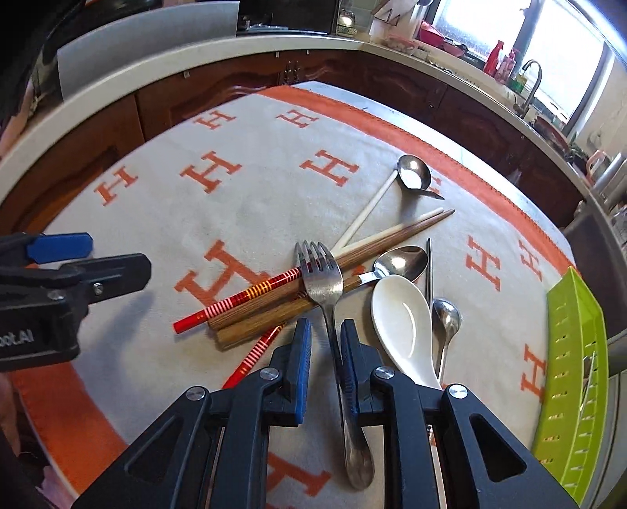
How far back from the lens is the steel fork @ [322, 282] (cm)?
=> 11.2 cm
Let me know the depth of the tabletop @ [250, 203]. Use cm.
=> 14.6 cm
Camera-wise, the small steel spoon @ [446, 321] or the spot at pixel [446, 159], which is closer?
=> the small steel spoon @ [446, 321]
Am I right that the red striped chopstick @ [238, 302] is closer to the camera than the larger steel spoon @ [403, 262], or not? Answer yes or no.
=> yes
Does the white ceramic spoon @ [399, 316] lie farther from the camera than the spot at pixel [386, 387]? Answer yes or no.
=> yes
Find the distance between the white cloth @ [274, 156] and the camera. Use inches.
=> 7.0 in
